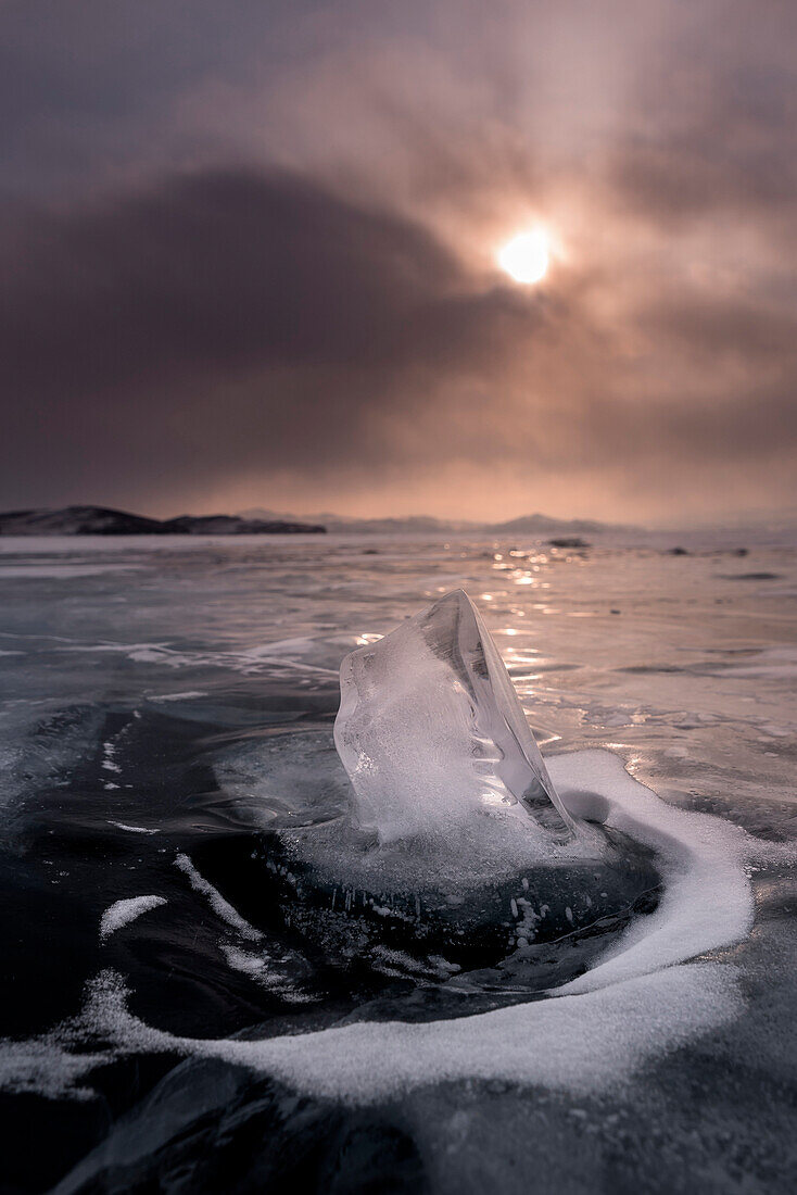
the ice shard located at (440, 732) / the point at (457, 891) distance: 0.21 metres
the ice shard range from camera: 1.07 metres
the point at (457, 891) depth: 0.94 metres
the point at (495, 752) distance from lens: 1.06 metres
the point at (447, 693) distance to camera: 1.09 metres
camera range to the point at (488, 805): 1.04 metres
